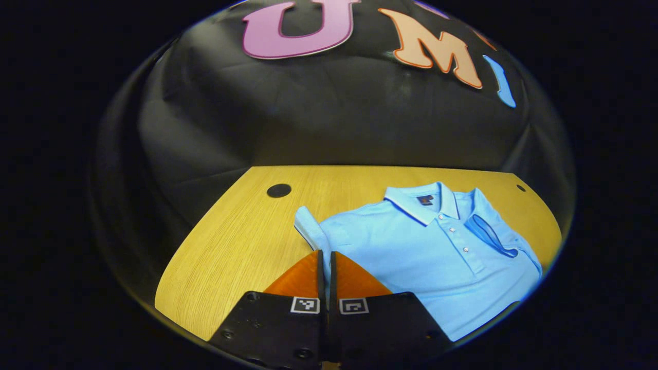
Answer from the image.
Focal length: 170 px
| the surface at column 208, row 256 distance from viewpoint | 6.9 inches |
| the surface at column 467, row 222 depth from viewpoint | 8.5 inches |
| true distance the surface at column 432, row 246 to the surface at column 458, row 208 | 5.7 inches |
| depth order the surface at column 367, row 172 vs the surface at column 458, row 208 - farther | the surface at column 367, row 172 |
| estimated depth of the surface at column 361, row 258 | 7.6 inches |
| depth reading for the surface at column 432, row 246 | 7.6 inches |
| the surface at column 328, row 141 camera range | 15.3 inches |
